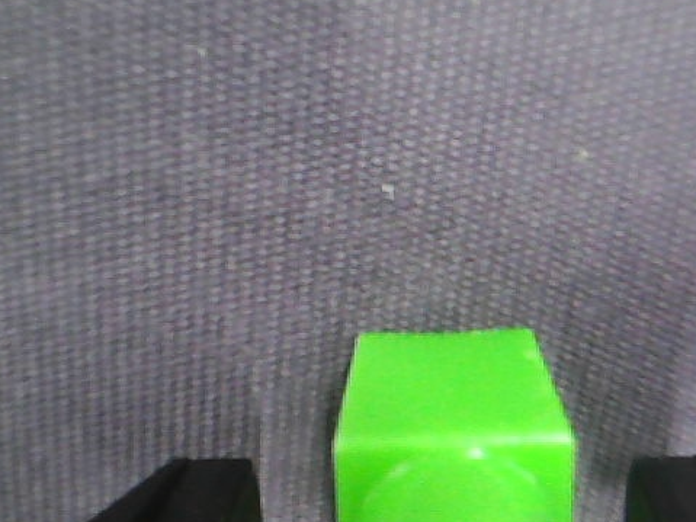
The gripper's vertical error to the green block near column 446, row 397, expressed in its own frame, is 23 millimetres up.
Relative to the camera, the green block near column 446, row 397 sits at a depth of 100 millimetres.
